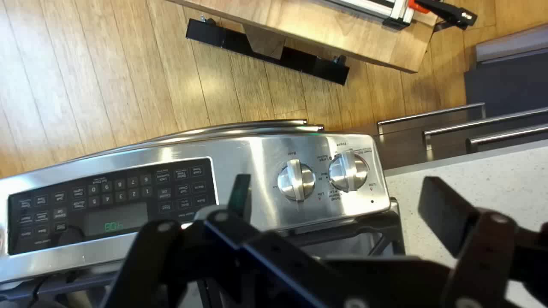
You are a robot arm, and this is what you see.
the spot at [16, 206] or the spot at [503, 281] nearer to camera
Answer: Of the spot at [16, 206] and the spot at [503, 281], the shallower in depth is the spot at [503, 281].
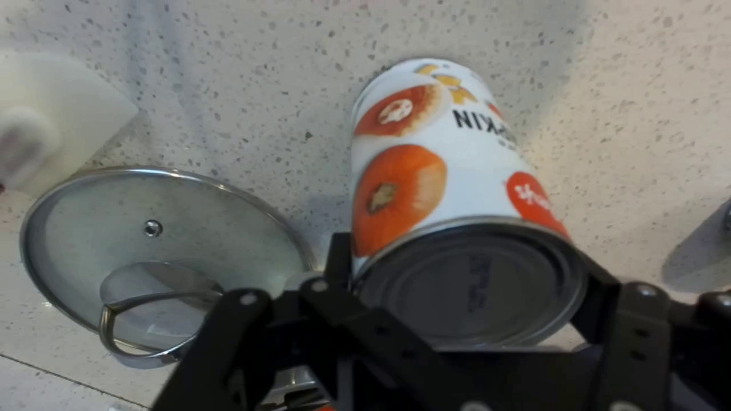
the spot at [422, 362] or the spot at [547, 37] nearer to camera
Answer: Of the spot at [422, 362] and the spot at [547, 37], the shallower in depth is the spot at [422, 362].
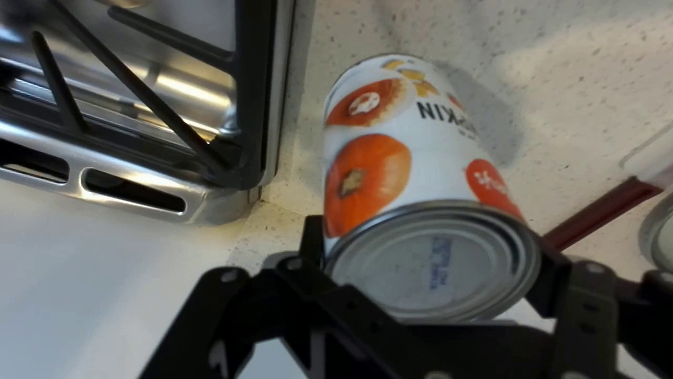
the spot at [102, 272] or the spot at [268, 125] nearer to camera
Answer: Of the spot at [102, 272] and the spot at [268, 125], the shallower in depth is the spot at [268, 125].
